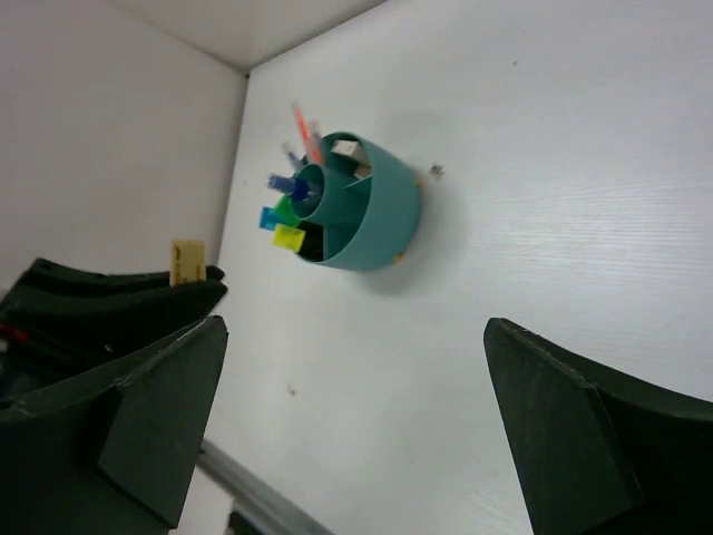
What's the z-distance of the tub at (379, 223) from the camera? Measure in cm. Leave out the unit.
44.3
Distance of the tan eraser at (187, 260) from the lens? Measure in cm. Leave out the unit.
28.7
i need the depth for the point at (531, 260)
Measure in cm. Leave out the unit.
40.1
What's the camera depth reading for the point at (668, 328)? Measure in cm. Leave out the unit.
31.8
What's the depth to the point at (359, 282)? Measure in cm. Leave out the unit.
55.6
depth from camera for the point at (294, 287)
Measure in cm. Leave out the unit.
65.1
